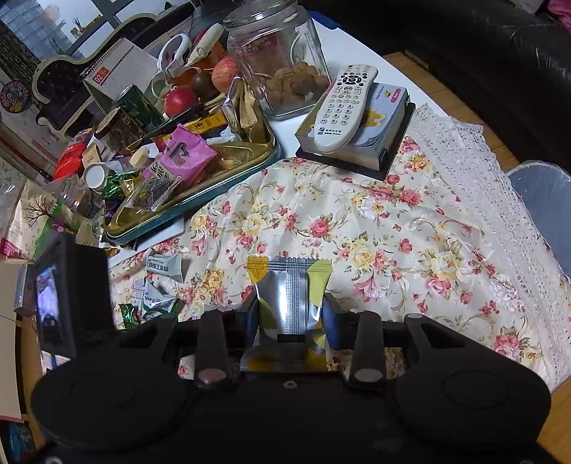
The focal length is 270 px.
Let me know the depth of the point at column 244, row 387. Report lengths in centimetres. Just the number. 5.3
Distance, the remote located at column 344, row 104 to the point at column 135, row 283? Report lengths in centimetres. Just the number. 38.4
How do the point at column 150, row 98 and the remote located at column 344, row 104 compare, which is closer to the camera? remote located at column 344, row 104
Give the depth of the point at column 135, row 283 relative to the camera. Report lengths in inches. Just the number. 13.8
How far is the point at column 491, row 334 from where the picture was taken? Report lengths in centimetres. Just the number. 18.4
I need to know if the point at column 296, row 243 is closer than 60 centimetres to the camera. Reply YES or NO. YES
